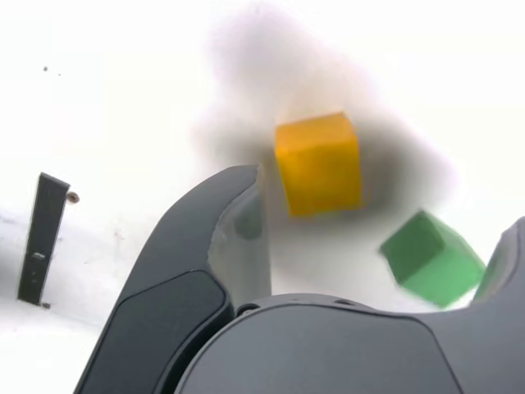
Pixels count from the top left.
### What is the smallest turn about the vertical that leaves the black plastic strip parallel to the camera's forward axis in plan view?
about 26°

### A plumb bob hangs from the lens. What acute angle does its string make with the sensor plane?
about 58°

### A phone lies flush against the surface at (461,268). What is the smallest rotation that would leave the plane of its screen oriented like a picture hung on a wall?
about 82°

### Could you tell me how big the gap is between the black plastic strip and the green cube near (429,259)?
about 225 millimeters

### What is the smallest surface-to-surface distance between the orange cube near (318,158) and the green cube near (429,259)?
about 60 millimeters

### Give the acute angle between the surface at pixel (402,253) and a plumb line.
about 1°

